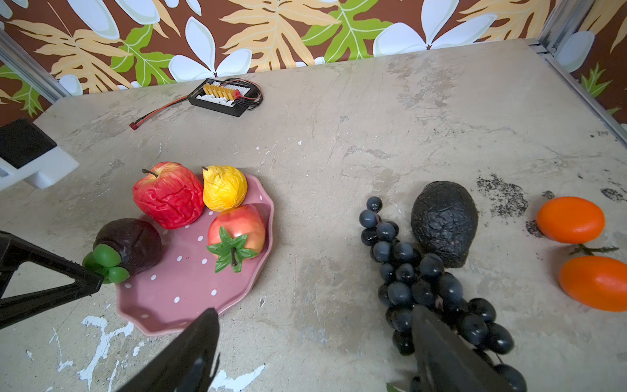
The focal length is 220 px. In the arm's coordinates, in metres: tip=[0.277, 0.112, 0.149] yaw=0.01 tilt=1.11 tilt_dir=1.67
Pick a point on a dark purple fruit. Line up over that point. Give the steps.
Dark purple fruit: at (480, 306)
Spot straight below the gripper: (337, 347)
Error right in the picture ≈ 0.113 m
Error up in the picture ≈ 0.022 m
Picture right, in the arm's axes = (cos(yaw), sin(yaw)) = (cos(0.01), sin(0.01)) = (1.000, 0.010)
Picture up, in the arm's axes = (-sin(yaw), cos(yaw)) = (-0.010, 1.000)
Move = error right · picture right + error up · picture up = 0.113 · (1.000, 0.010) + 0.022 · (-0.010, 1.000) = (0.113, 0.023) m
Target = tip + move = (0.277, 0.112) + (0.113, 0.023) = (0.390, 0.135) m
Length of the move = √(0.113² + 0.023²) = 0.115 m
Already lined up (within 0.02 m)? 0.115 ≥ 0.02, so no
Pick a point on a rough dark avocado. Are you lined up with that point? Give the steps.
Rough dark avocado: at (445, 217)
Spot straight below the gripper: (337, 347)
Error right in the picture ≈ 0.108 m
Error up in the picture ≈ 0.092 m
Picture right, in the arm's axes = (cos(yaw), sin(yaw)) = (cos(0.01), sin(0.01)) = (1.000, 0.010)
Picture up, in the arm's axes = (-sin(yaw), cos(yaw)) = (-0.010, 1.000)
Move = error right · picture right + error up · picture up = 0.108 · (1.000, 0.010) + 0.092 · (-0.010, 1.000) = (0.107, 0.093) m
Target = tip + move = (0.277, 0.112) + (0.107, 0.093) = (0.384, 0.205) m
Length of the move = √(0.107² + 0.093²) = 0.142 m
Lined up (within 0.02 m)? 0.142 ≥ 0.02, so no
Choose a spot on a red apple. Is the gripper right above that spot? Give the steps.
Red apple: at (168, 192)
Spot straight below the gripper: (337, 347)
Error right in the picture ≈ -0.177 m
Error up in the picture ≈ 0.132 m
Picture right, in the arm's axes = (cos(yaw), sin(yaw)) = (cos(0.01), sin(0.01)) = (1.000, 0.010)
Picture up, in the arm's axes = (-sin(yaw), cos(yaw)) = (-0.010, 1.000)
Move = error right · picture right + error up · picture up = -0.177 · (1.000, 0.010) + 0.132 · (-0.010, 1.000) = (-0.178, 0.130) m
Target = tip + move = (0.277, 0.112) + (-0.178, 0.130) = (0.099, 0.242) m
Length of the move = √((-0.178)² + 0.130²) = 0.220 m
Lined up (within 0.02 m)? 0.220 ≥ 0.02, so no
